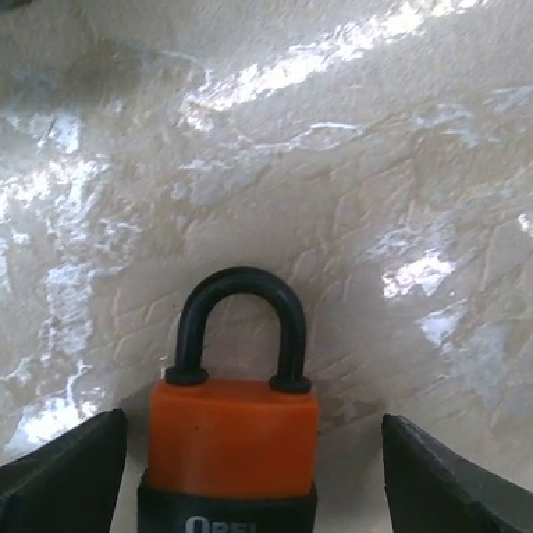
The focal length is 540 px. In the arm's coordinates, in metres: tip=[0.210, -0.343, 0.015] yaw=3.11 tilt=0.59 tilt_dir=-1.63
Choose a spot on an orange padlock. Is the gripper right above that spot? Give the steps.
Orange padlock: at (227, 490)
Where the gripper would land: (251, 427)
Offset right in the image ≈ -0.006 m
Offset up in the image ≈ -0.008 m
Image right, in the arm's axes = (cos(yaw), sin(yaw)) = (cos(3.11), sin(3.11)) = (-1.000, 0.032)
Image up, in the arm's axes = (-sin(yaw), cos(yaw)) = (-0.032, -1.000)
Move = offset right × image right + offset up × image up = -0.006 × (-1.000, 0.032) + (-0.008) × (-0.032, -1.000) = (0.006, 0.008) m
Target = tip + move = (0.210, -0.343) + (0.006, 0.008) = (0.216, -0.335) m
Length of the move = √(0.006² + 0.008²) = 0.010 m
Lined up (within 0.02 m)? 0.010 < 0.02, so yes
